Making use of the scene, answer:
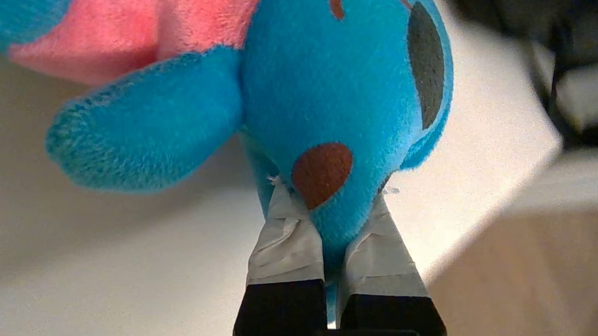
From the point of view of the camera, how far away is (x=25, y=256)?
128mm

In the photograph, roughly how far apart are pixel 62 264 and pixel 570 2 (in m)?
0.403

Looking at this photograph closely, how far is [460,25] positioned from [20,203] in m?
0.358

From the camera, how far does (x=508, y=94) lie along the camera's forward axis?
1.145 feet

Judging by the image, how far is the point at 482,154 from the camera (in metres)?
0.304

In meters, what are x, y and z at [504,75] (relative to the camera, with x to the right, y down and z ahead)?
(0.200, -0.090, 0.355)

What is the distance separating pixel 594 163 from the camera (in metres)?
0.411

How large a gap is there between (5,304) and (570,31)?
43.7 centimetres

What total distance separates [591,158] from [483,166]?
0.206 m

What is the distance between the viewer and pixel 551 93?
387 mm

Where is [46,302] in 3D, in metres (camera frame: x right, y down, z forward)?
(-0.094, 0.050, 0.129)

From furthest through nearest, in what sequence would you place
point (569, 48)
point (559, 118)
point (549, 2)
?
1. point (559, 118)
2. point (569, 48)
3. point (549, 2)

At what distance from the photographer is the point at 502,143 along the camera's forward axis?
1.055 feet

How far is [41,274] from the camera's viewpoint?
0.130 metres

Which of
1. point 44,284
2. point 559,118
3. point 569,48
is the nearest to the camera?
point 44,284

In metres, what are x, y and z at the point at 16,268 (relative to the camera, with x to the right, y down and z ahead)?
(-0.103, 0.036, 0.126)

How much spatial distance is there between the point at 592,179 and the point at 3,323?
55.4 centimetres

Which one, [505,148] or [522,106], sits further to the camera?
[522,106]

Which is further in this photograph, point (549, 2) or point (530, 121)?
point (530, 121)

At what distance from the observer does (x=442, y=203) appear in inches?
10.30

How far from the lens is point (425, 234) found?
0.802 ft

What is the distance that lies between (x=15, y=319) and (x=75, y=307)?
19mm
